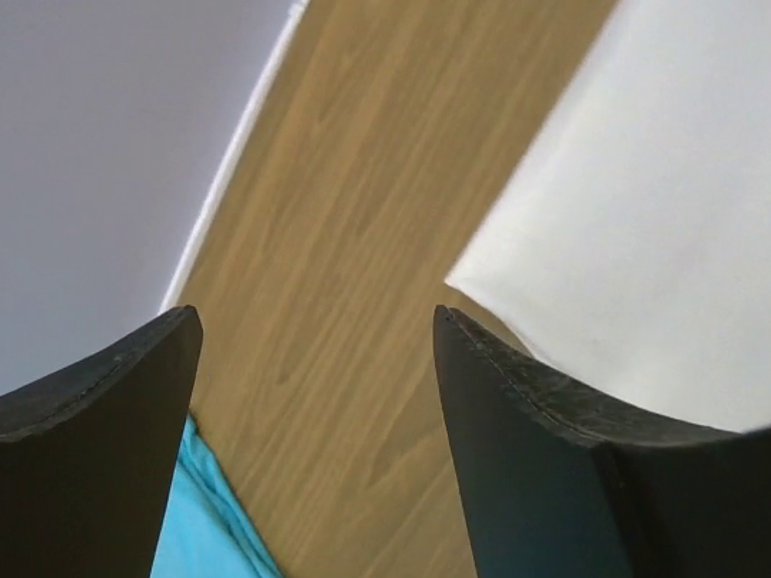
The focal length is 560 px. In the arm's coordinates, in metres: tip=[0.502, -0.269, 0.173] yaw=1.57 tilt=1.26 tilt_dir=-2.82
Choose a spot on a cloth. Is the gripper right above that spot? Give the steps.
Cloth: pixel (210, 548)
Spot straight below the gripper: (550, 343)
Gap right in the picture: about -0.235 m
Gap up in the picture: about -0.121 m
Picture right, in the arm's axes = (cos(yaw), sin(yaw)) = (cos(1.57), sin(1.57)) = (0.001, 1.000)
Picture up, in the arm's axes = (-sin(yaw), cos(yaw)) = (-1.000, 0.001)
Move = gap right * picture right + gap up * picture up = -0.235 * (0.001, 1.000) + (-0.121) * (-1.000, 0.001) = (0.121, -0.235) m
New position = tip + move = (0.502, -0.269) + (0.121, -0.235) = (0.623, -0.504) m
Length of the move = sqrt(0.121^2 + (-0.235)^2) = 0.264 m
Lined up (within 0.02 m)? 0.264 >= 0.02, so no
